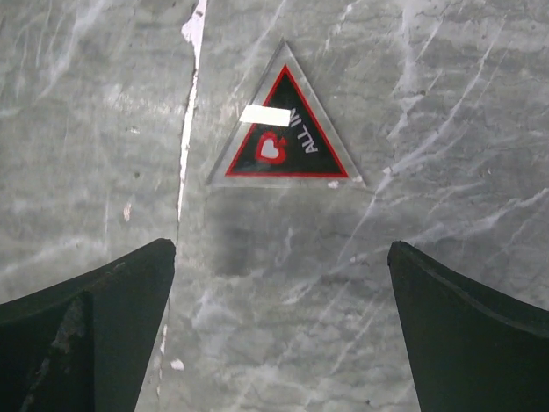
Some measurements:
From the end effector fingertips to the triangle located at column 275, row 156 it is 4cm.
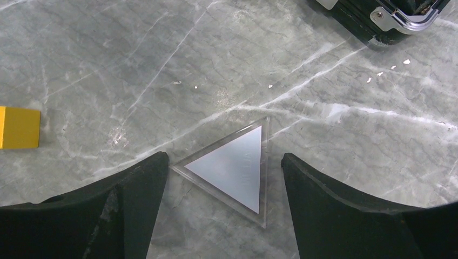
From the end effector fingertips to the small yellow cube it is 13cm.
